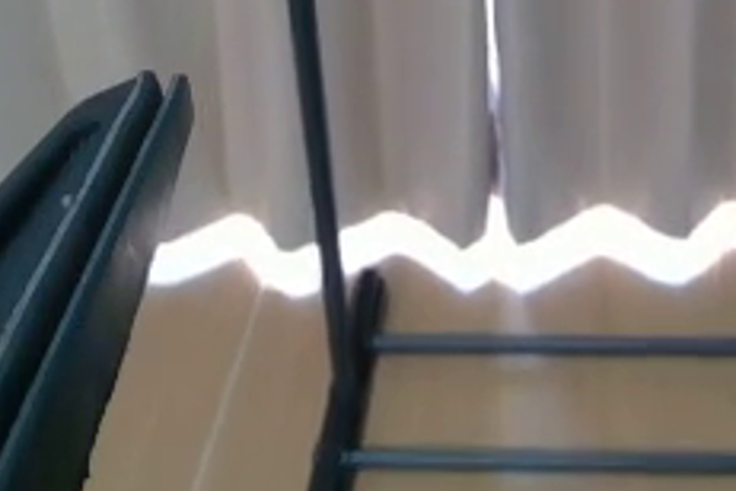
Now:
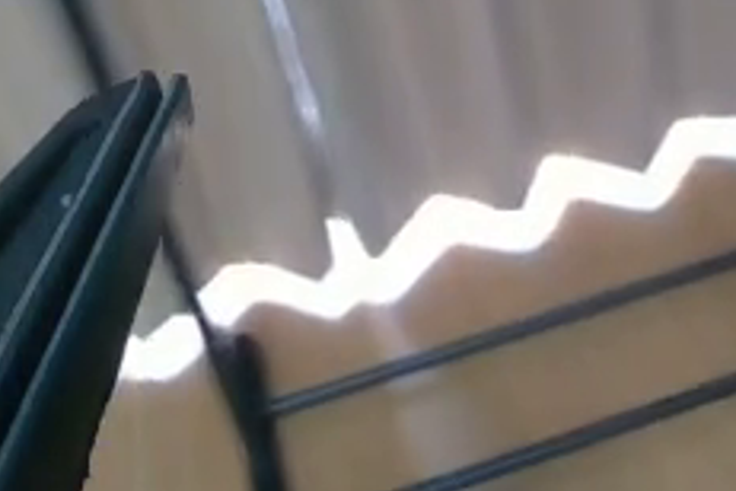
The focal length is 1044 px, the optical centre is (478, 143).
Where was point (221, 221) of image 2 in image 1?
[389, 167]
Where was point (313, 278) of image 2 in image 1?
[458, 246]
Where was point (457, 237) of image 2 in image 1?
[607, 249]
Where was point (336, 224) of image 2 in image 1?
[495, 201]
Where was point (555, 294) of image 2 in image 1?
[691, 327]
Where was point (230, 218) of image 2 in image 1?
[397, 167]
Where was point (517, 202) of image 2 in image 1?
[681, 233]
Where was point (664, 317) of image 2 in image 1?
out of view
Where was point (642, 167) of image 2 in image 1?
out of view
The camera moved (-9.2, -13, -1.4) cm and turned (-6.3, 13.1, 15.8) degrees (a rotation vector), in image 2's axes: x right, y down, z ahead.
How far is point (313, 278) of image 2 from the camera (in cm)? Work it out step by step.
In image 1: (458, 246)
Lens distortion: small
Corrected for the turn = (458, 246) rotated by (6.3, -13.1, -15.8) degrees = (231, 168)
Parallax in y = 168 − 278 = -110 px
Pixels from centre = 168 − 143 = 25 px
Depth = (focal length × move down − pixels from centre × move ahead) / parallax = (1044 × (-13) − 25 × (-1.4)) / (-110) = (-13572 − (-35)) / (-110) = -13537 / (-110) = 123.1 cm
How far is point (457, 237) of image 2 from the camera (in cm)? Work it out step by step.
In image 1: (607, 249)
Lens distortion: small
Corrected for the turn = (607, 249) rotated by (6.3, -13.1, -15.8) degrees = (378, 129)
Parallax in y = 129 − 237 = -108 px
Pixels from centre = 129 − 143 = -14 px
Depth = (focal length × move down − pixels from centre × move ahead) / parallax = (1044 × (-13) − (-14) × (-1.4)) / (-108) = (-13572 − 19.6) / (-108) = -13591.6 / (-108) = 125.8 cm
